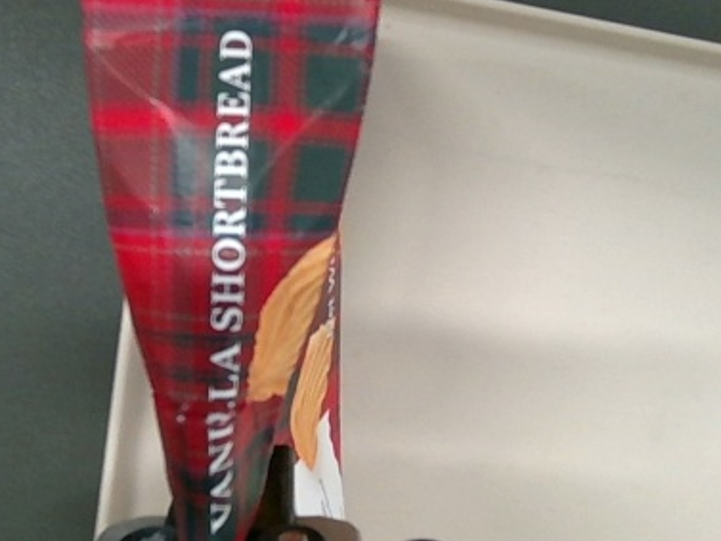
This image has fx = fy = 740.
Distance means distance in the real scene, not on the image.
The distance of point (567, 509) from point (159, 14) is about 0.24 meters.
In this image, point (567, 509) is behind point (220, 467) by roughly 0.17 meters.
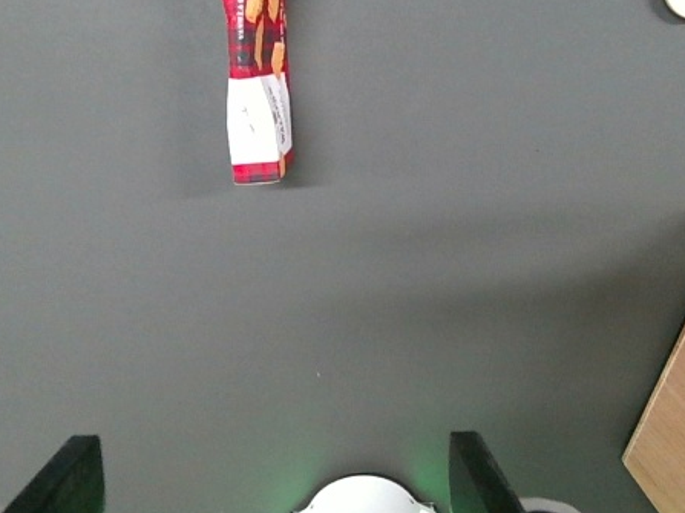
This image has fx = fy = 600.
The distance of point (440, 14) from point (69, 58) is about 0.36 meters.
In this image, point (550, 342) is behind point (39, 499) by roughly 0.57 meters.
